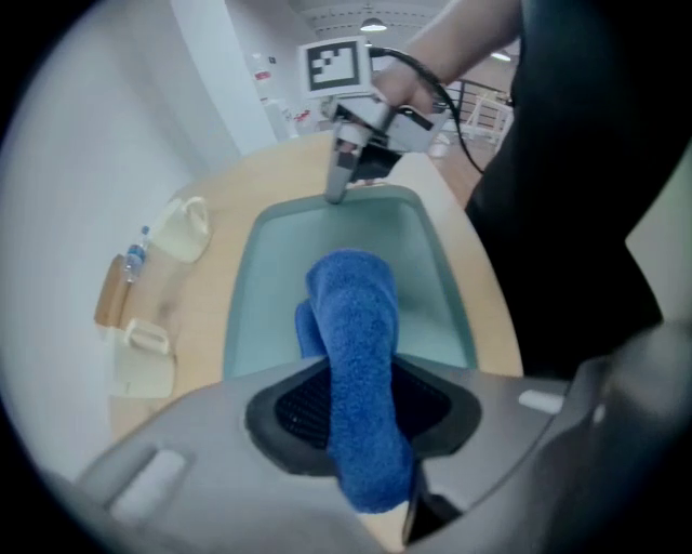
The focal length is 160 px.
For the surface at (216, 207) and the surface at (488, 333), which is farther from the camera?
surface at (216, 207)
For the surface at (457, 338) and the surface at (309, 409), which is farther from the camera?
surface at (457, 338)
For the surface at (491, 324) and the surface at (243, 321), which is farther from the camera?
surface at (243, 321)
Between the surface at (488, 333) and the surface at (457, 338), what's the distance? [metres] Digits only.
0.034
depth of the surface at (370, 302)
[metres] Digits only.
0.099
